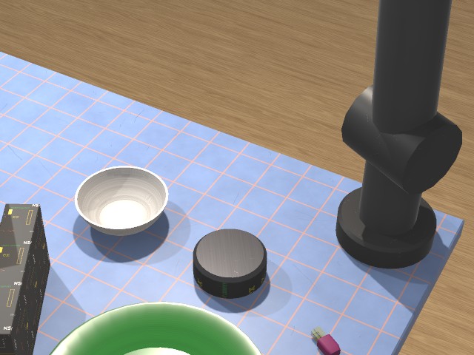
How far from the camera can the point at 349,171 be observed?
257.0 cm

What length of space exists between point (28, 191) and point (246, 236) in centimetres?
30.0

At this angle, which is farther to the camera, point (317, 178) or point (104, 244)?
point (317, 178)

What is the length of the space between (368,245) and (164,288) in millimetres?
240

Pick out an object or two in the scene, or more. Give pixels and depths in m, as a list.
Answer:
- bowl (121,200): 1.151 m

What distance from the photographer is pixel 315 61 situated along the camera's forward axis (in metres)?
2.98

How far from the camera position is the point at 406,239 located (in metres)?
1.06

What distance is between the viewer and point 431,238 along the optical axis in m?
1.07

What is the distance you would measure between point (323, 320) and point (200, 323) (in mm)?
138

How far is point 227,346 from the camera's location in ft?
3.19

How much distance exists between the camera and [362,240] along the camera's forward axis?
1.06m

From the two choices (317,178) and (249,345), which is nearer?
(249,345)

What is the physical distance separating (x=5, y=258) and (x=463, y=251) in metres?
1.63

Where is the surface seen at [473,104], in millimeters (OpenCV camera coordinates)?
(728, -224, 2815)

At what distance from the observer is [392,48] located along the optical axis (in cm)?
89.9

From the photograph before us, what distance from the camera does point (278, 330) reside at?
1.01 m

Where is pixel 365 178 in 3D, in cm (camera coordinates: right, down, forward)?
(14.7, 0.1, 104.7)

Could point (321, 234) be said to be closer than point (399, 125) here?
No
